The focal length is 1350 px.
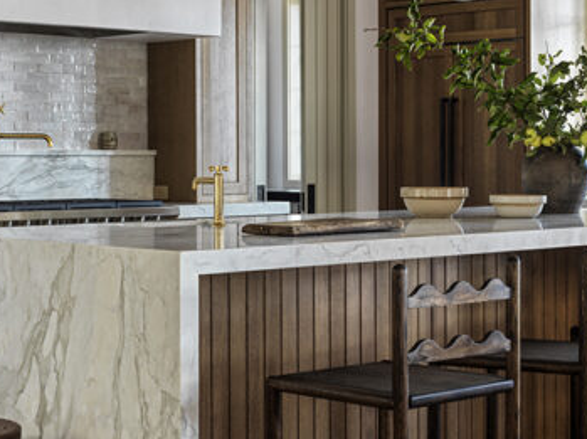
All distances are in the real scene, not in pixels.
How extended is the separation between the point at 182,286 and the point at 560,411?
2090 millimetres

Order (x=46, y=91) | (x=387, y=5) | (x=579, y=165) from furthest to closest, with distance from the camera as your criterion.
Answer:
(x=387, y=5), (x=46, y=91), (x=579, y=165)

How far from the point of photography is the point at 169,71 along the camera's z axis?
7.13m

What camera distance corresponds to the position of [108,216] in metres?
6.20

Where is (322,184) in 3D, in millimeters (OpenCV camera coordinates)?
(174, -213, 8122)

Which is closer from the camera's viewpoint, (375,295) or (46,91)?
(375,295)

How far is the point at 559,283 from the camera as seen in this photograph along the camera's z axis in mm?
4699

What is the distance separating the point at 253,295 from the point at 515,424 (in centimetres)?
91

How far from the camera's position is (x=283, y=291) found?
12.7 feet

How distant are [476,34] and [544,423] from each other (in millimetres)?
3388

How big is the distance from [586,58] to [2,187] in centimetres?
302

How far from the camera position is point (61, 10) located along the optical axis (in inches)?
245

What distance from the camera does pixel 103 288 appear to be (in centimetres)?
345

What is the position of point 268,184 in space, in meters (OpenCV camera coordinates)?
(-0.18, -0.25, 9.71)

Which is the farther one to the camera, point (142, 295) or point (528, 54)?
point (528, 54)

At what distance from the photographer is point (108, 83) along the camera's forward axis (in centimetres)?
708

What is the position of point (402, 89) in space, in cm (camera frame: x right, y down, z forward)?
(65, -77, 800)

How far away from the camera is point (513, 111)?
4.85m

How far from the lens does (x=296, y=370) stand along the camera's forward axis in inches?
155

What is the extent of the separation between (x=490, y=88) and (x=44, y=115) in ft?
9.24

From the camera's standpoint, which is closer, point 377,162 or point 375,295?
point 375,295

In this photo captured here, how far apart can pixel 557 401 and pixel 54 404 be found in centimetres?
194

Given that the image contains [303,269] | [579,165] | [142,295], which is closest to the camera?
[142,295]
